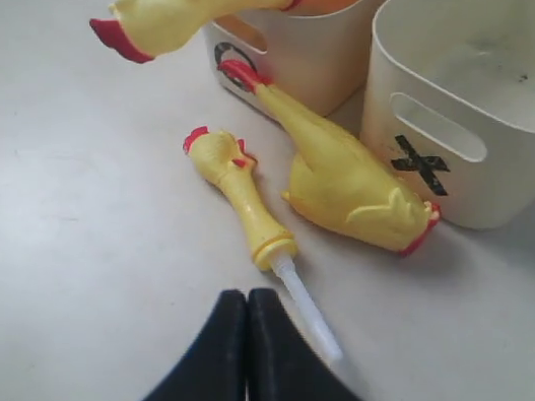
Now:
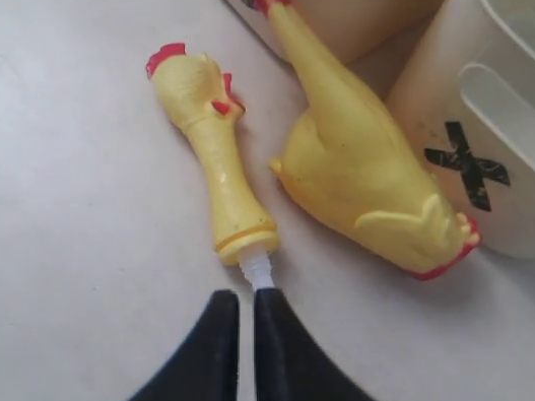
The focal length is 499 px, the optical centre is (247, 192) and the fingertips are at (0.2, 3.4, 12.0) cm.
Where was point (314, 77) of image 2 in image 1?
[293, 126]
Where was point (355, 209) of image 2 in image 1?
[344, 210]
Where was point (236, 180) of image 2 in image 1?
[258, 208]
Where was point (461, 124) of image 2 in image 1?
[404, 136]
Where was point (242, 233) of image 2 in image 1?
[267, 242]
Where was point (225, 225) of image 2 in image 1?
[255, 239]
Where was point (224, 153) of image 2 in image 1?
[247, 192]
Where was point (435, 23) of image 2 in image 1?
[368, 73]
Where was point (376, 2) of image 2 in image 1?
[329, 68]
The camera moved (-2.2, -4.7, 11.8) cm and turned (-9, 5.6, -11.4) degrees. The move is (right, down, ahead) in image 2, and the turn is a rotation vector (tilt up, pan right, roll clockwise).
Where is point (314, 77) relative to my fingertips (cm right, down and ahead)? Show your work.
In image 1: (293, 126)
Lens distortion: small
Without the rotation = (293, 126) rotated by (9, -5.6, 11.4) degrees = (265, 51)
Parallax in x = 265 - 314 = -49 px
Pixels from centre = 265 - 247 = 18 px
Depth = (focal length * move right - pixels from centre * move ahead) / parallax = (499 * (-2.2) - 18 * 11.8) / (-49) = (-1097.8 - 212.4) / (-49) = -1310.2 / (-49) = 26.7 cm
Right of the camera = (x - centre x) * depth / focal length = (314 - 247) * 26.7 / 499 = 3.6 cm
Down from the camera = (y - centre y) * depth / focal length = (77 - 192) * 26.7 / 499 = -6.2 cm
From the fingertips = (right, down, depth) - fingertips = (3.6, -6.2, 26.7) - (0.2, 3.4, 12.0) = (3.4, -9.6, 14.7) cm
Is that point where the fingertips would close? no
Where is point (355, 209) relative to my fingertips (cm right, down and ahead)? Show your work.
In image 1: (344, 210)
Lens distortion: small
Without the rotation = (344, 210) rotated by (9, -5.6, 11.4) degrees = (297, 146)
Parallax in y = 146 - 209 = -63 px
Pixels from centre = 146 - 192 = -46 px
Depth = (focal length * move down - pixels from centre * move ahead) / parallax = (499 * (-4.7) - (-46) * 11.8) / (-63) = (-2345.3 - (-542.8)) / (-63) = -1802.5 / (-63) = 28.6 cm
Right of the camera = (x - centre x) * depth / focal length = (355 - 247) * 28.6 / 499 = 6.2 cm
Down from the camera = (y - centre y) * depth / focal length = (209 - 192) * 28.6 / 499 = 1.0 cm
From the fingertips = (right, down, depth) - fingertips = (6.2, 1.0, 28.6) - (0.2, 3.4, 12.0) = (6.0, -2.4, 16.6) cm
Is that point where the fingertips would close? no
